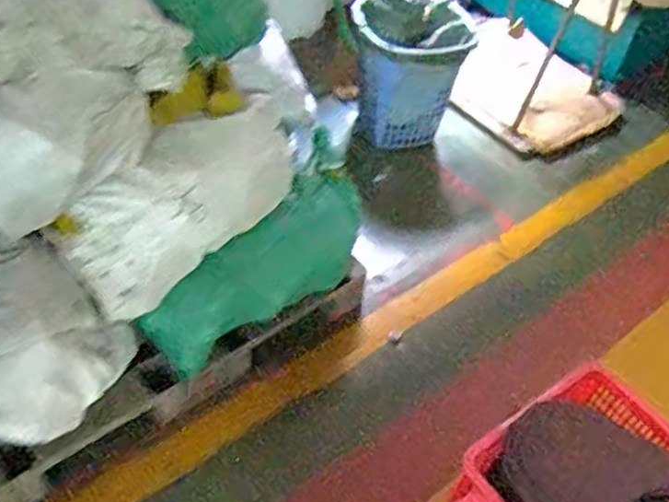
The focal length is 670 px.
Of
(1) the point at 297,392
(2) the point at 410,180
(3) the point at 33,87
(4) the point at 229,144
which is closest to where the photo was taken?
(3) the point at 33,87

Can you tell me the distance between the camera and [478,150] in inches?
93.07

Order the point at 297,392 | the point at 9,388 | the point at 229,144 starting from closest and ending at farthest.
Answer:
the point at 9,388, the point at 229,144, the point at 297,392

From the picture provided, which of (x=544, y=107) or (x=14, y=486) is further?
(x=544, y=107)

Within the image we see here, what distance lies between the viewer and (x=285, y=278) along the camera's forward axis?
1597mm

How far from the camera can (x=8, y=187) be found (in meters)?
1.193

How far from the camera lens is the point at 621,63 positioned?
2.465 metres

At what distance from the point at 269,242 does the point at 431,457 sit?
2.446ft

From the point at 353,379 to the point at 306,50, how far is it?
143.0 centimetres

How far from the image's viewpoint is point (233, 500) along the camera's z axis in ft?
5.090

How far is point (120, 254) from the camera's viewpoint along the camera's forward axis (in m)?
1.347

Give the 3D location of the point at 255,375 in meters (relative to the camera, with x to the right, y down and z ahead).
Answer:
(-0.190, 0.298, 1.603)

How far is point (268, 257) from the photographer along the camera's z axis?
156.1 cm

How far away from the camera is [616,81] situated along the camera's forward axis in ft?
8.251

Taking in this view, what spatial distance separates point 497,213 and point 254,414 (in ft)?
3.329

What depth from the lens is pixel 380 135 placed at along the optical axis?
2192 mm

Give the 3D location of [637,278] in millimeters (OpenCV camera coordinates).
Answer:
(876, 80, 1935)

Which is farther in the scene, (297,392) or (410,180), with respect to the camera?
(410,180)

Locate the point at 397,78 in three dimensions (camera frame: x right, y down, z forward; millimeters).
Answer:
(196, -539, 2097)

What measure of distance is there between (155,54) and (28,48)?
254 millimetres

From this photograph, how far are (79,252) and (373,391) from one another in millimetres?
845

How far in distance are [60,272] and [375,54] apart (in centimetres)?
121.3
